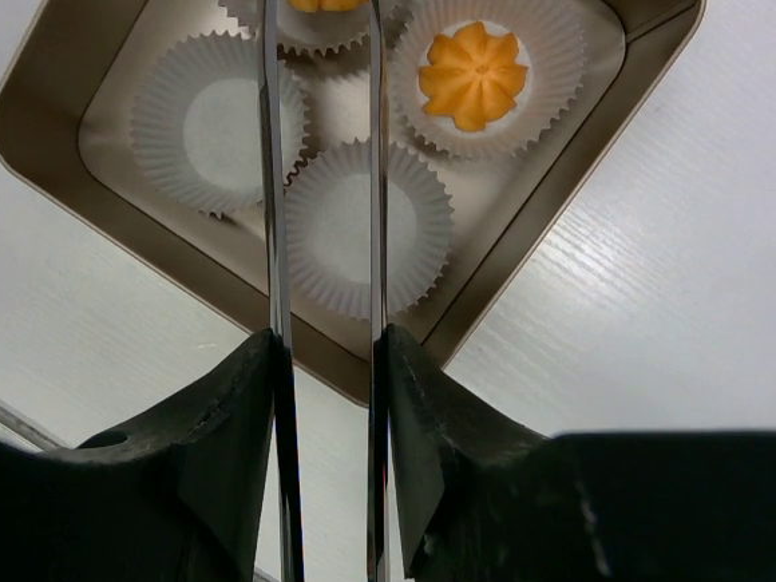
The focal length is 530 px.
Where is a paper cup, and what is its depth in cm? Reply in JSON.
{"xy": [510, 0], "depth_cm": 20.2}
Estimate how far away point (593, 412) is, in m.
0.242
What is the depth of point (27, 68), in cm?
18.4
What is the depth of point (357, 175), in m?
0.221
